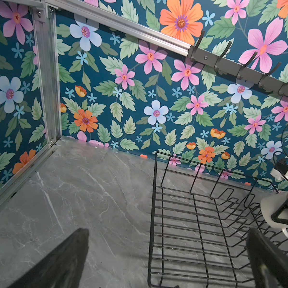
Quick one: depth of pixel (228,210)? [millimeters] 539 mm
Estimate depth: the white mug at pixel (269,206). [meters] 0.389 m
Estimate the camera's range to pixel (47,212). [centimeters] 43.1 cm
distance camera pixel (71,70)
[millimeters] 557 mm
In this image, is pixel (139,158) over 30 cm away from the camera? Yes
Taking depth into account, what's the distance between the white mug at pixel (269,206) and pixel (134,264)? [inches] 14.7 in
